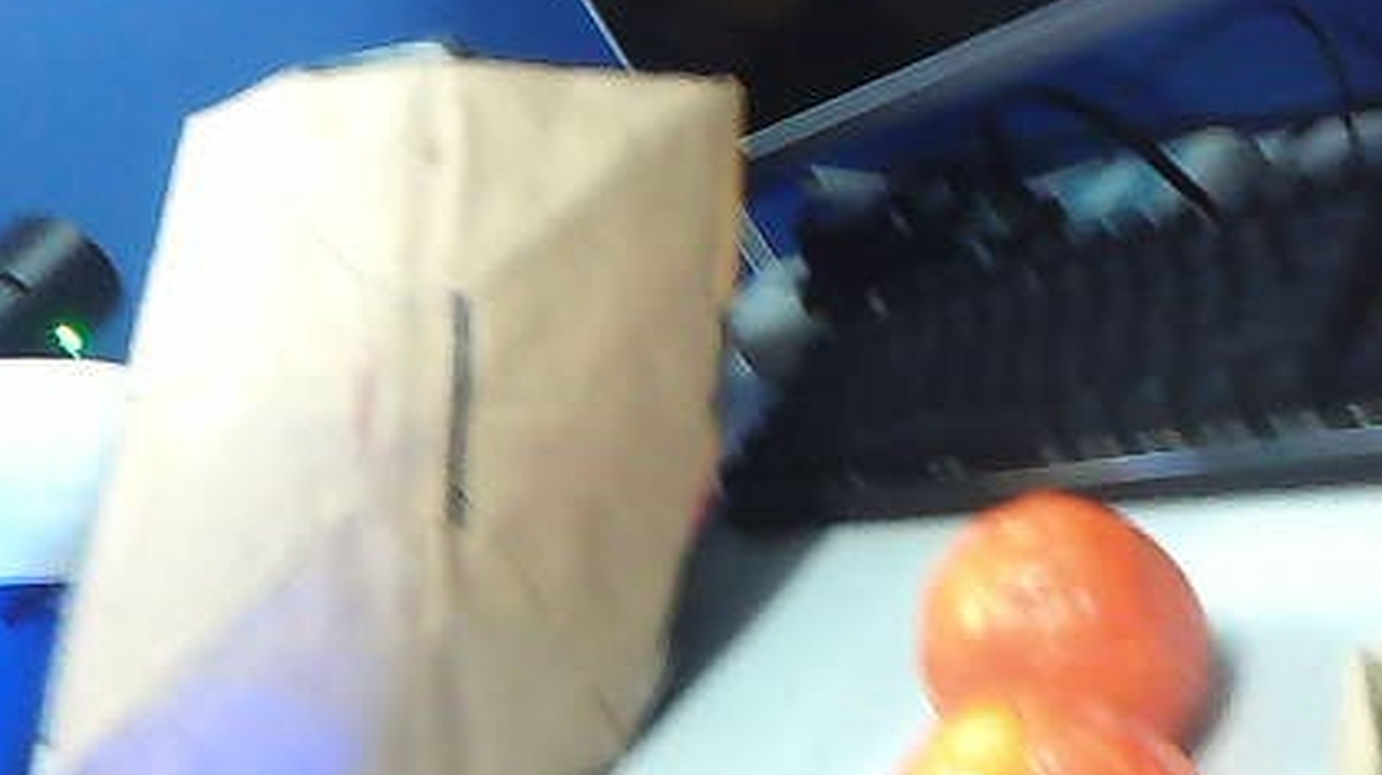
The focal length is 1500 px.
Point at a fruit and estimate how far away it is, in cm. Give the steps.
Location: (1057, 595)
Endpoints: (929, 593), (1204, 627)
Span in pixels = sqrt((1204 - 929)**2 + (627 - 593)**2) = 277 px
True span ~ 7.1 cm
Distance from the camera = focal length * true span / span in pixels = 1500 * 7.1 / 277 = 38.4 cm
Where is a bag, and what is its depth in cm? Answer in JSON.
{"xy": [410, 483], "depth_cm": 48.9}
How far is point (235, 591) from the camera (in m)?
0.480
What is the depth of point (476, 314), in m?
0.500
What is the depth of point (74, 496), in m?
0.620
